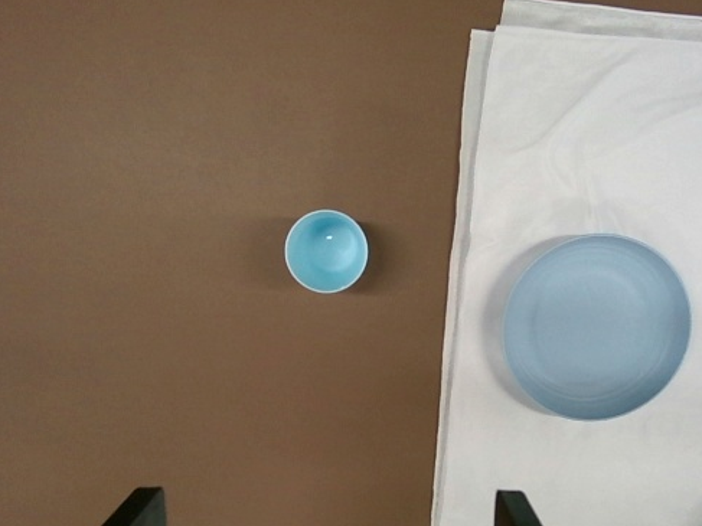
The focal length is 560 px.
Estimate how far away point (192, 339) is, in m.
0.608
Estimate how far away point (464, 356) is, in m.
0.606
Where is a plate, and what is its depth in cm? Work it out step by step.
Pixel: (598, 311)
Edge pixels: (503, 327), (689, 327)
Apparent size = 689 - 503 = 186 px
True size ≈ 19.8 cm
Distance from the camera = focal length * true size / apparent size = 560 * 19.8 / 186 = 59.6 cm
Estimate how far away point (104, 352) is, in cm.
61.1
